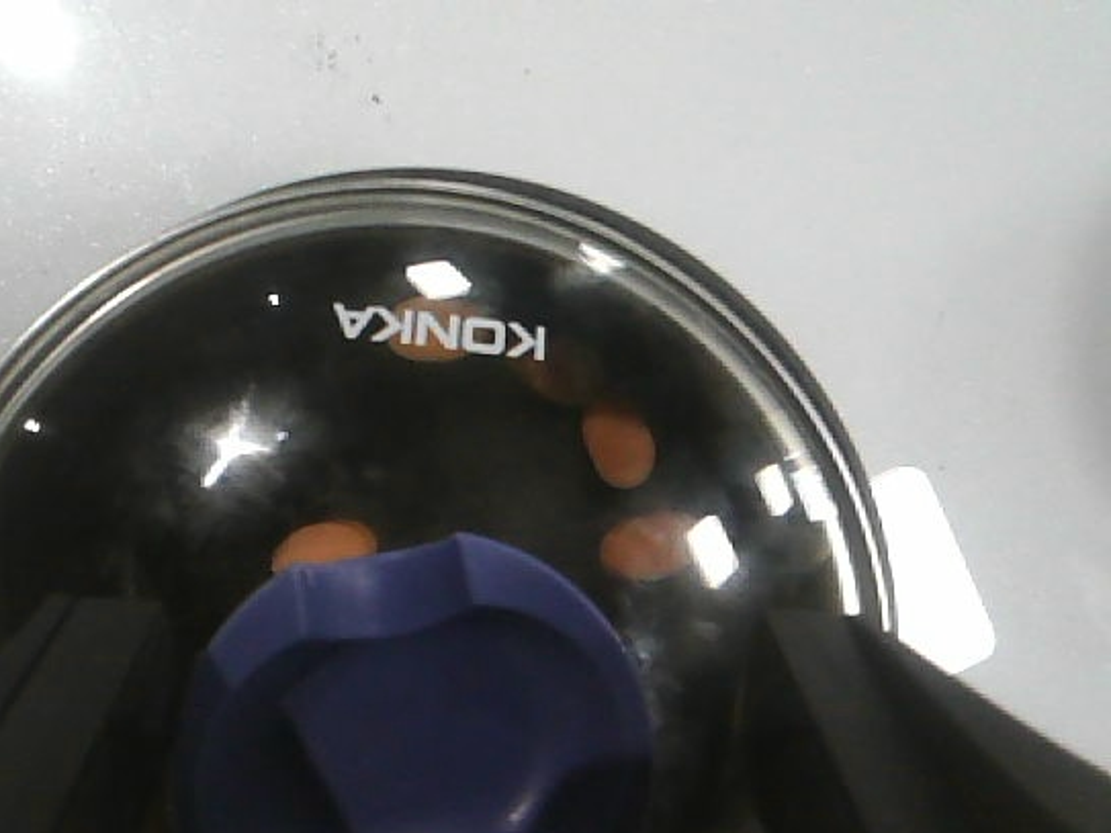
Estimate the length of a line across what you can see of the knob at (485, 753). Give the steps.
Actual span ≈ 4.5 cm
Edges: (174, 775), (653, 742)
Span in pixels = √((653 − 174)² + (775 − 742)²) = 480 px
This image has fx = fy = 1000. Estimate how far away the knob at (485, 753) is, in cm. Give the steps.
Depth = focal length × actual span / span in pixels = 1000 × 4.5 / 480 = 9.4 cm
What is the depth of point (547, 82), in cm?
26.5
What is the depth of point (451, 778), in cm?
9.5
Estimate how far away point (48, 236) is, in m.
0.259
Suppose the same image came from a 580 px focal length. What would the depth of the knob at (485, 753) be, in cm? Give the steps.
Depth = focal length × actual span / span in pixels = 580 × 4.5 / 480 = 5.4 cm
